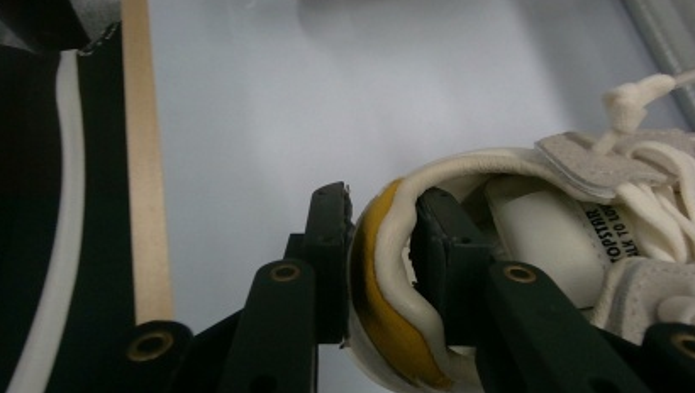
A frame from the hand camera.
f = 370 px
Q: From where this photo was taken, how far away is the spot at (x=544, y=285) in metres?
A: 0.064
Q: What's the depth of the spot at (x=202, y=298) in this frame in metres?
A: 0.169
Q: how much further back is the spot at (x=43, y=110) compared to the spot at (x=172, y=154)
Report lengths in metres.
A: 0.094
